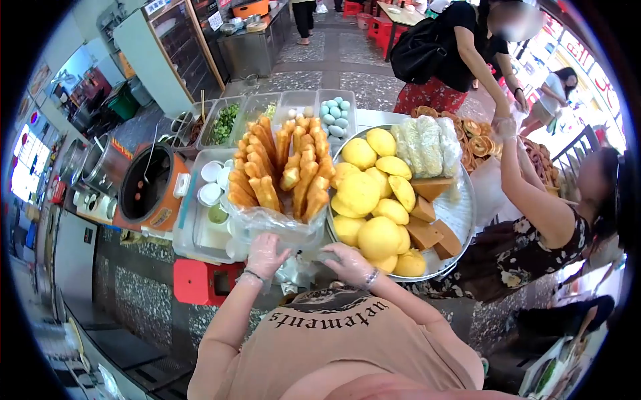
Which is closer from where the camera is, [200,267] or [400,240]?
[400,240]

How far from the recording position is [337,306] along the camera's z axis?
0.315m

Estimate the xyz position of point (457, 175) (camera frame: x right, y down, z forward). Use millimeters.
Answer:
(449, -92, 560)

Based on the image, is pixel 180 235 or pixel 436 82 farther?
pixel 436 82

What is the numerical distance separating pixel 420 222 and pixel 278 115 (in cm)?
67.5

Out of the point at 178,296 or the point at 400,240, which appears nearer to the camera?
the point at 400,240

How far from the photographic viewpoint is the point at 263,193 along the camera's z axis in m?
0.592

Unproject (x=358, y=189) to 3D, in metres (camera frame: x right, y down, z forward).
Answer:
(0.094, -0.034, 0.501)

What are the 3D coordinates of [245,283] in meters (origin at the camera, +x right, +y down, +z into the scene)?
(-0.171, 0.183, 0.421)

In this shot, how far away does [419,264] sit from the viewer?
0.502m

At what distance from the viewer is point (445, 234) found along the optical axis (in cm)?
50.3

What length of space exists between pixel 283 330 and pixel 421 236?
16.75 inches

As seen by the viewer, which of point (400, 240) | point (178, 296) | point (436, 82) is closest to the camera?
point (400, 240)

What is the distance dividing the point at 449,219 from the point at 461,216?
0.048 meters

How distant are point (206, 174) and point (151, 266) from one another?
156.3cm

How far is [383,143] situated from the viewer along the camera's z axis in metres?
0.611

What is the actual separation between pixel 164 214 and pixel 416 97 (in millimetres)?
1389

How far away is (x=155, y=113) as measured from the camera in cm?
215.6

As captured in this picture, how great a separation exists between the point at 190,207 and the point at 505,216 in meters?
1.385

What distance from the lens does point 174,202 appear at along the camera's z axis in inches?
25.96

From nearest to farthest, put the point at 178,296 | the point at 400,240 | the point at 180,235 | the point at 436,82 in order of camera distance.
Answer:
the point at 400,240 → the point at 180,235 → the point at 436,82 → the point at 178,296

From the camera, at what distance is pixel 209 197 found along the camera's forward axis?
2.512 ft

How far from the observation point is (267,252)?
0.478m
